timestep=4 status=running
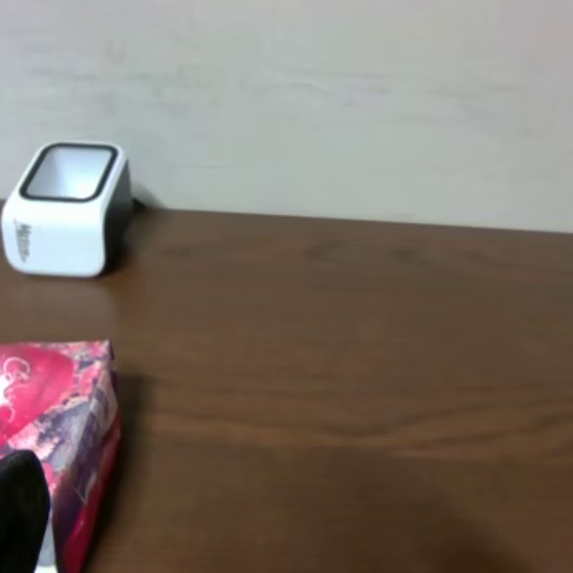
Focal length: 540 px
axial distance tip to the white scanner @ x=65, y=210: 36.2 cm
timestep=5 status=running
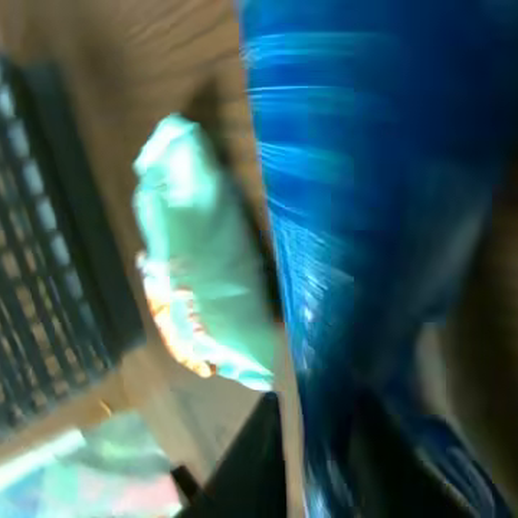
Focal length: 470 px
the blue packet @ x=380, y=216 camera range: 8.3 cm
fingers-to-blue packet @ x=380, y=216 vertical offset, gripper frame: 4.3 cm up
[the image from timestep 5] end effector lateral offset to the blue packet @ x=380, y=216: 1.4 cm to the right
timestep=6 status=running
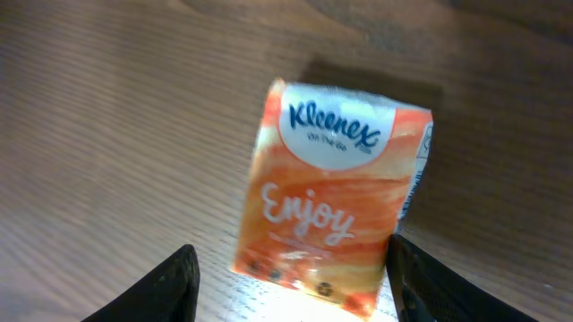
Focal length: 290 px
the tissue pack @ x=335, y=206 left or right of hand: right
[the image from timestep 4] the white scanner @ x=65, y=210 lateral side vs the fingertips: left
